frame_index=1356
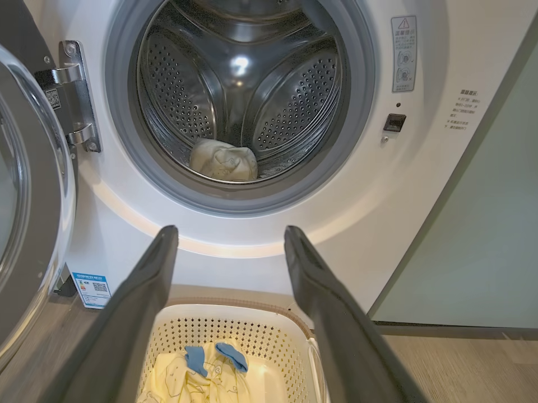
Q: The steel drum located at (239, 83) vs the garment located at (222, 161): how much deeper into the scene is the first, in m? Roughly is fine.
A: 0.11 metres.
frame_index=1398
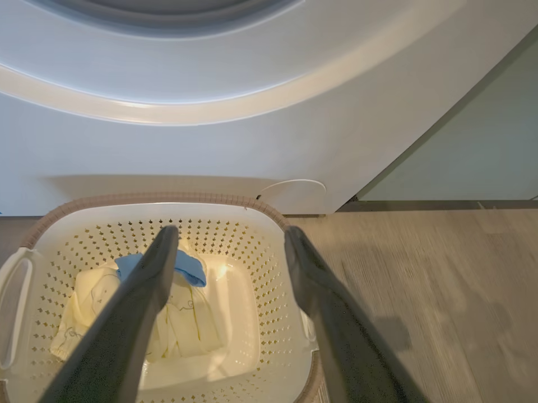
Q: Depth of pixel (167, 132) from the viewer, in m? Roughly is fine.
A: 0.25 metres.
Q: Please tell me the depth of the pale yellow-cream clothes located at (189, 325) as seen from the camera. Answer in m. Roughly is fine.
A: 0.36 metres.
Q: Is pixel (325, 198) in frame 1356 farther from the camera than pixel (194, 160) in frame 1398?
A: Yes.
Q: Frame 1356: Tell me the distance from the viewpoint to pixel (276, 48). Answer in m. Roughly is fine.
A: 0.61 metres.
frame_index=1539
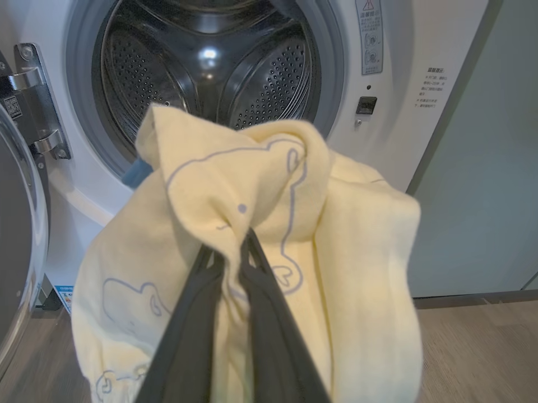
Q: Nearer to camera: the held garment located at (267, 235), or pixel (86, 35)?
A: The held garment located at (267, 235).
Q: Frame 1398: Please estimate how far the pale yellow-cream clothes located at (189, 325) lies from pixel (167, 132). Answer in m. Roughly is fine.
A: 0.26 metres.
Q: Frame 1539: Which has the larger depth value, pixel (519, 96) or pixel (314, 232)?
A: Pixel (519, 96).
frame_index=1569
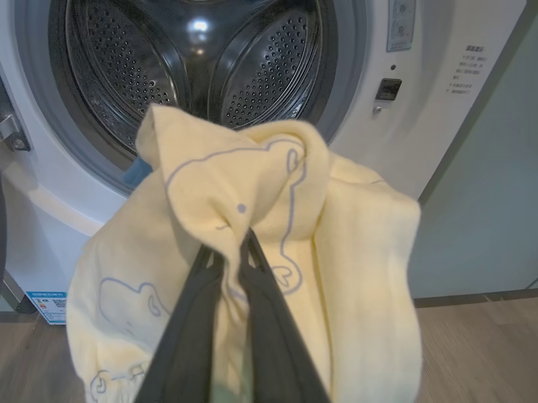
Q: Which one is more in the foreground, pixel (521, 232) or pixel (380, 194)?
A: Pixel (380, 194).
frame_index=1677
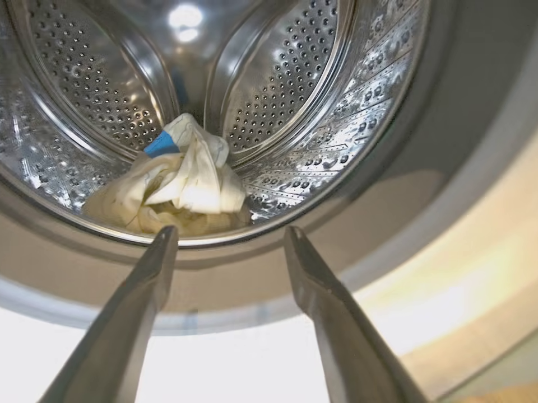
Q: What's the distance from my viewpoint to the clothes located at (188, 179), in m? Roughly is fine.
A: 0.28 metres.
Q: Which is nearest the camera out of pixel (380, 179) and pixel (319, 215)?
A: Pixel (380, 179).
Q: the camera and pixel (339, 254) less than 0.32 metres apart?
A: Yes.
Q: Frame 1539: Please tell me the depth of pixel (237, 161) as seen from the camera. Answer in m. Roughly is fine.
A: 0.09 metres.
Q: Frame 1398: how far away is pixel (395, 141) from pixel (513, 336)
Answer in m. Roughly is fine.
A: 0.46 metres.
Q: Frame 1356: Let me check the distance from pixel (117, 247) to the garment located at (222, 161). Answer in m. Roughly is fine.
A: 0.25 metres.
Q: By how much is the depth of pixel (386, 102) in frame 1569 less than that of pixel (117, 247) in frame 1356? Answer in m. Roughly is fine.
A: 0.14 metres.
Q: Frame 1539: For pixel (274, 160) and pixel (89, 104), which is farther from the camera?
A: Pixel (89, 104).
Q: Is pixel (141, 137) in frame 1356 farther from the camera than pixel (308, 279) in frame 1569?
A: Yes.
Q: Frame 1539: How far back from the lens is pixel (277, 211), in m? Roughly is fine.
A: 0.09 metres.
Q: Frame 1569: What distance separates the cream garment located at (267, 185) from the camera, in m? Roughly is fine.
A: 0.09 metres.
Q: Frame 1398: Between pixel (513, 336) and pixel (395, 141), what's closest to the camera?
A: Pixel (395, 141).
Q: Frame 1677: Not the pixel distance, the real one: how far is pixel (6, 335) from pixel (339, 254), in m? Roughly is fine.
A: 0.23 metres.
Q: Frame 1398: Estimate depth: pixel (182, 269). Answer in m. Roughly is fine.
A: 0.32 metres.
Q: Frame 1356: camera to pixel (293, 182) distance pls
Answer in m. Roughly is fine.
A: 0.41 metres.
